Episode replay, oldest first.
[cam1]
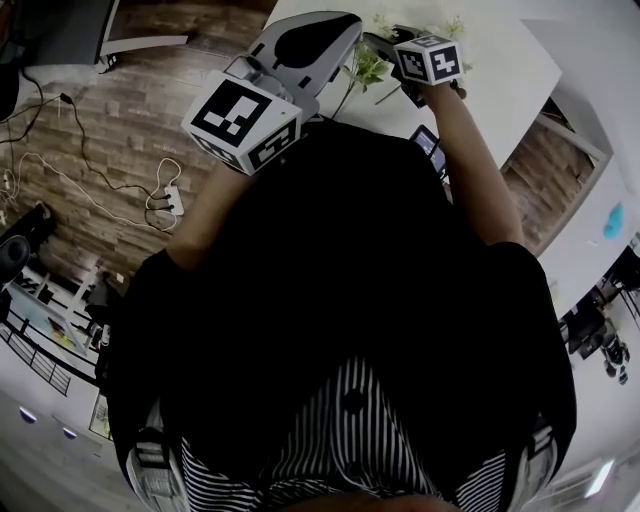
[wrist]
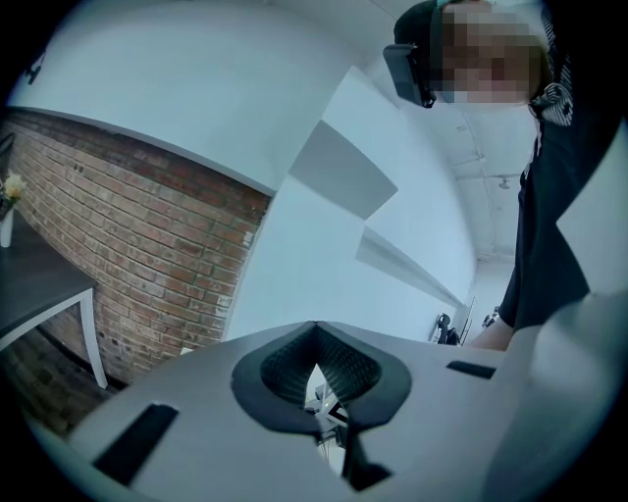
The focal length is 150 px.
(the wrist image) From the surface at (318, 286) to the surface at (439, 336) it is 232.1cm.
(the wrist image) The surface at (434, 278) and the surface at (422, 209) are 68.6cm apart.
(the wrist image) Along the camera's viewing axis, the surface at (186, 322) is 50.8cm out.
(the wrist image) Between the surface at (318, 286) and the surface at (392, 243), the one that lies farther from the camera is the surface at (392, 243).
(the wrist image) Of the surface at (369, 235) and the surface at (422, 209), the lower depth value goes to the surface at (369, 235).
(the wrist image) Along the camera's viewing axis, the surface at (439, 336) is 156.5cm out.
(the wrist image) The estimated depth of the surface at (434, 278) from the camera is 113.1cm.
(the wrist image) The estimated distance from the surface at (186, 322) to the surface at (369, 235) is 97.2cm.
